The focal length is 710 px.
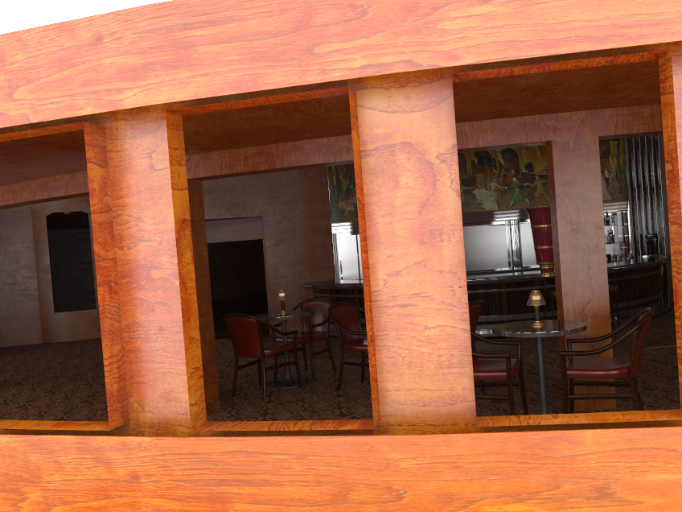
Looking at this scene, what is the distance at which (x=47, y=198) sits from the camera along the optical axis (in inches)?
274

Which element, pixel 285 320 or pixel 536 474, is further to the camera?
pixel 285 320

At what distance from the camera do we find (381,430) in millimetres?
3150

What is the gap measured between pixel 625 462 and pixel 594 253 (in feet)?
9.27

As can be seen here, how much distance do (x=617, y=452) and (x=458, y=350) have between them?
73 cm

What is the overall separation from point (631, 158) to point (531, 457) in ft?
44.1

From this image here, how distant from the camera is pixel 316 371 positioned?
7.91 meters

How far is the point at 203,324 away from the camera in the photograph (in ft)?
20.6

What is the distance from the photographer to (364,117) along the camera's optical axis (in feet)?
10.2

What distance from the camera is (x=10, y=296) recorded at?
12.7 metres

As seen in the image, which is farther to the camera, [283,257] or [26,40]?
[283,257]

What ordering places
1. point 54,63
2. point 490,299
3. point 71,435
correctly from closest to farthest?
1. point 54,63
2. point 71,435
3. point 490,299

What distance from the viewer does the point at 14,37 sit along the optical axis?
3330 millimetres

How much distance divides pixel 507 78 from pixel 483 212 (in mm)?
11032

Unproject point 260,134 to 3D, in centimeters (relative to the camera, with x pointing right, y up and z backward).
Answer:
(-59, 90, -528)

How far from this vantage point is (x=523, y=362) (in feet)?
24.6

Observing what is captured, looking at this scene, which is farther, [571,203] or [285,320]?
[285,320]

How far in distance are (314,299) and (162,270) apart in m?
4.65

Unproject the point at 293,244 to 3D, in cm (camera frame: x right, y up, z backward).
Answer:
(-95, 24, -1445)

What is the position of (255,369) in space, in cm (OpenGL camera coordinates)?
(-100, -133, -831)

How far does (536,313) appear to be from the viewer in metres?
4.98

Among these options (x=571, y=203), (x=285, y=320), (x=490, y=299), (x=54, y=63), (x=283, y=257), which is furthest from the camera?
(x=283, y=257)

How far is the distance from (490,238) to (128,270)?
12.4 meters
